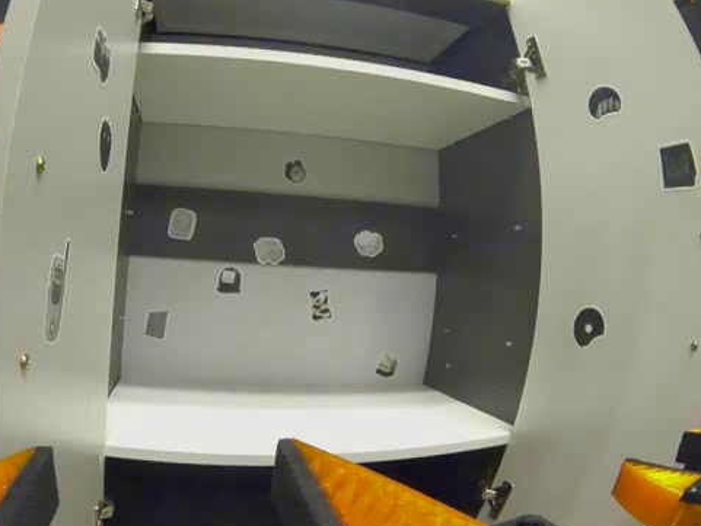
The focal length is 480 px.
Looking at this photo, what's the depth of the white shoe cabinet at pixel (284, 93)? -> Approximately 51.8 centimeters
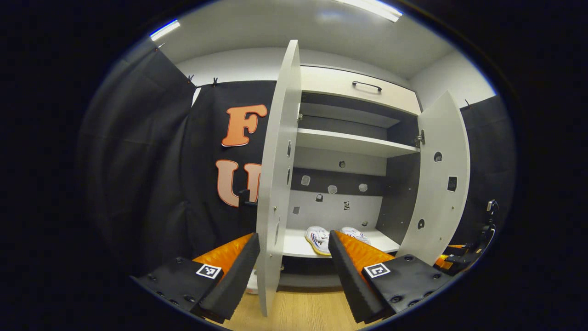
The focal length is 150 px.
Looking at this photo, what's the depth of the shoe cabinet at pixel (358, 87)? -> Approximately 43.3 centimeters
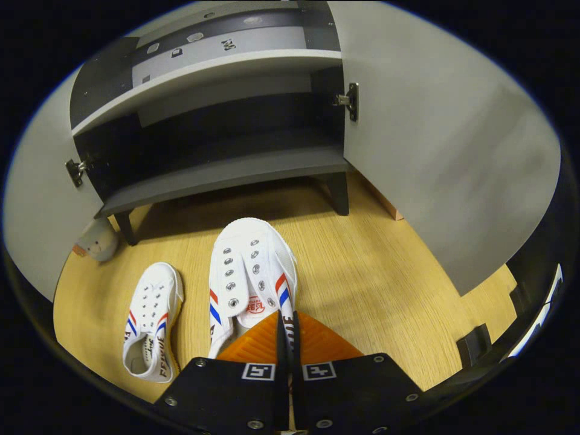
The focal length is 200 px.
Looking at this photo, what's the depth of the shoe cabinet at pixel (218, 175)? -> Approximately 28.0 centimeters
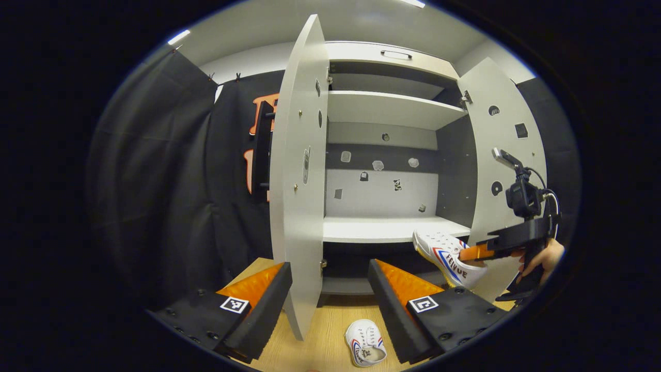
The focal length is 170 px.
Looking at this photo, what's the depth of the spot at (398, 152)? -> Approximately 56.8 centimeters
